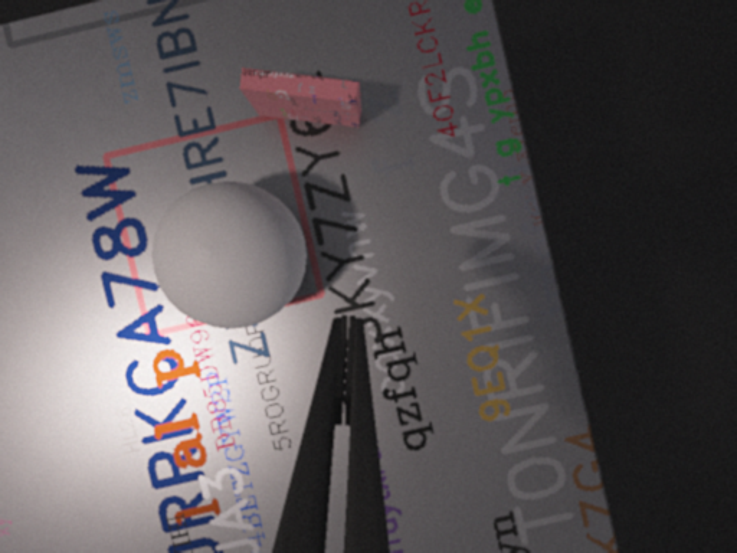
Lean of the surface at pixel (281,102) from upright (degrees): 0°
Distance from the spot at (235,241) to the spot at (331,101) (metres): 0.080 meters
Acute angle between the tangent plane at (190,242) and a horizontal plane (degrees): 12°
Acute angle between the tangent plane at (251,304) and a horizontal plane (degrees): 51°
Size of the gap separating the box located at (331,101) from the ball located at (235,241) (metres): 0.042 meters
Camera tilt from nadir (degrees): 1°
